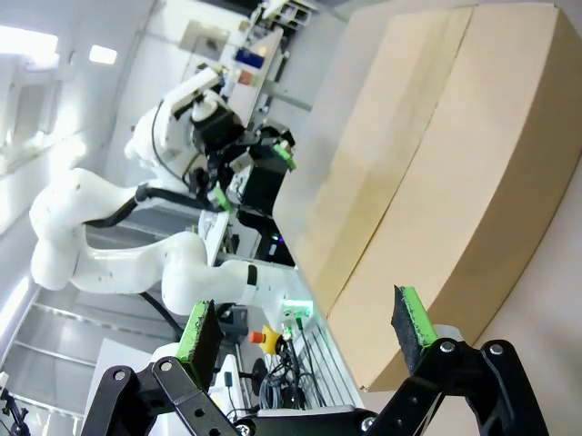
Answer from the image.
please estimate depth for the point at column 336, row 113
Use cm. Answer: Depth: 69.4 cm.
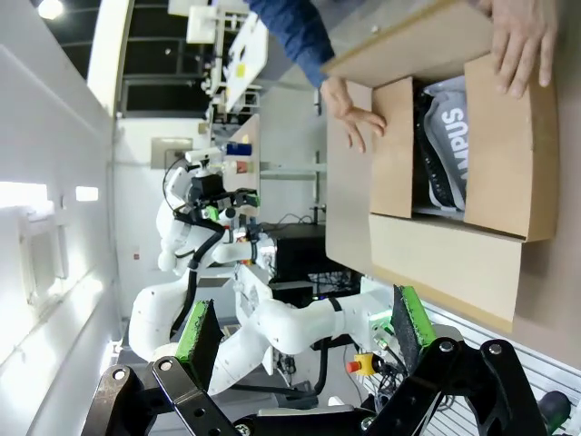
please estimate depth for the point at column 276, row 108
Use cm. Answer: Depth: 372.8 cm.
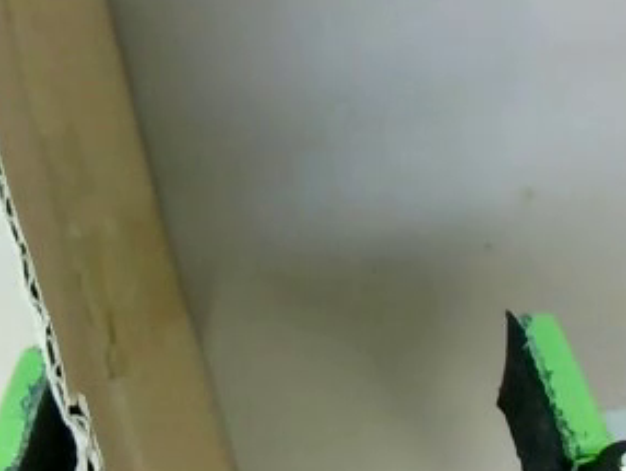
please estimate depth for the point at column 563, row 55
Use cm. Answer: Depth: 30.4 cm.
